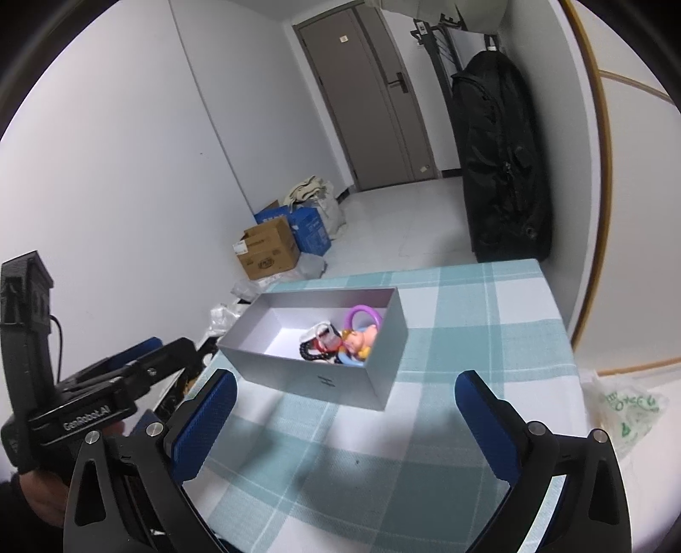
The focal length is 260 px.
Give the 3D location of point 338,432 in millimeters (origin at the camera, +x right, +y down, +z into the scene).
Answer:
(-7, 118, 205)

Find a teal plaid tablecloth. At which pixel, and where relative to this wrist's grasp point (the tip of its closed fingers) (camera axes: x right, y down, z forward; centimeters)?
(383, 460), offset (2.7, 8.9, 4.2)

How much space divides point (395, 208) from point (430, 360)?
178.9 cm

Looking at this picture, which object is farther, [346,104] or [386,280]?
[346,104]

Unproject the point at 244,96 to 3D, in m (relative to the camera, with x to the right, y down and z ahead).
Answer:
(-0.661, -1.285, 1.235)

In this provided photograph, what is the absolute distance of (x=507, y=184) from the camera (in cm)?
34.7

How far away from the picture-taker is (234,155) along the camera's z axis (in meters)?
1.236

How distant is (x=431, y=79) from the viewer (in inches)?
62.42

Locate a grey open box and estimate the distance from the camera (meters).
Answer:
(341,374), 0.193 meters

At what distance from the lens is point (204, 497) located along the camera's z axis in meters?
0.167

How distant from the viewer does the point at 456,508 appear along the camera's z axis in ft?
0.394

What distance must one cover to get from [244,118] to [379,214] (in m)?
1.156

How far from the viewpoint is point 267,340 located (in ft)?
1.086

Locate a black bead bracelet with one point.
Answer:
(306, 352)

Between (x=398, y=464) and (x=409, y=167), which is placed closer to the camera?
(x=398, y=464)

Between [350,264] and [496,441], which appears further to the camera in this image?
[350,264]

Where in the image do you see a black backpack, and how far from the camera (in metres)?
(502, 170), 0.337 metres

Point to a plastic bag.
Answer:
[626,413]

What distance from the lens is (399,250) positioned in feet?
4.304

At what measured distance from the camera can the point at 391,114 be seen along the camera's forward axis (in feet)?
6.361

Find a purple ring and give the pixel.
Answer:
[362,315]

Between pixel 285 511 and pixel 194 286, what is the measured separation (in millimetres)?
1128

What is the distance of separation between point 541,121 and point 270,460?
60.5 centimetres
